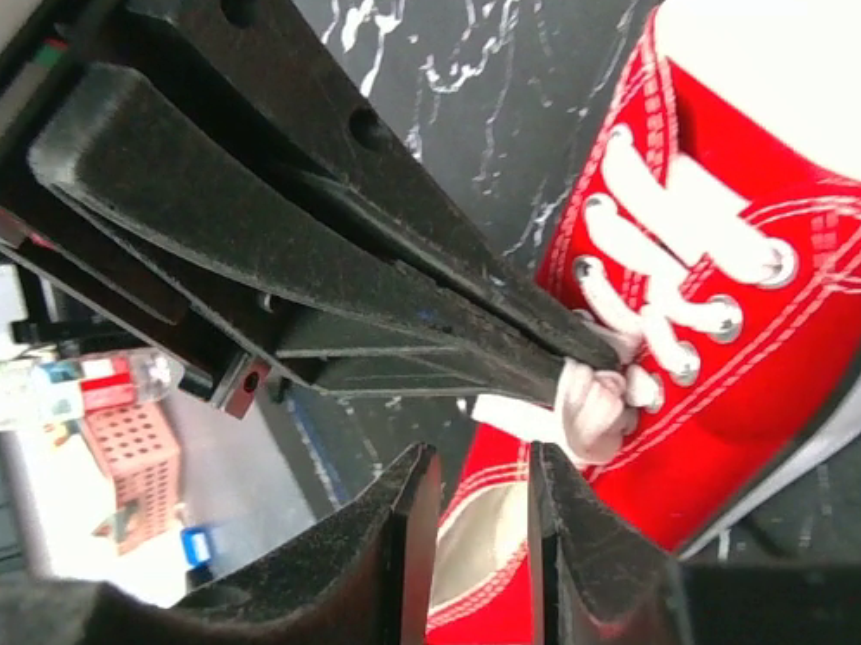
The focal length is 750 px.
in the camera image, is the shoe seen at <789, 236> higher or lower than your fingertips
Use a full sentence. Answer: In the camera image, the shoe seen at <789, 236> appears higher than the fingertips.
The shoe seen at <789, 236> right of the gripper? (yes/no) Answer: yes
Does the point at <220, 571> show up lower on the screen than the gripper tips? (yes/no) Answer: Yes.
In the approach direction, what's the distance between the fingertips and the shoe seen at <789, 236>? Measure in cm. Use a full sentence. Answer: Measured along the approach axis, the fingertips are short of the shoe seen at <789, 236> by 2.4 centimetres.
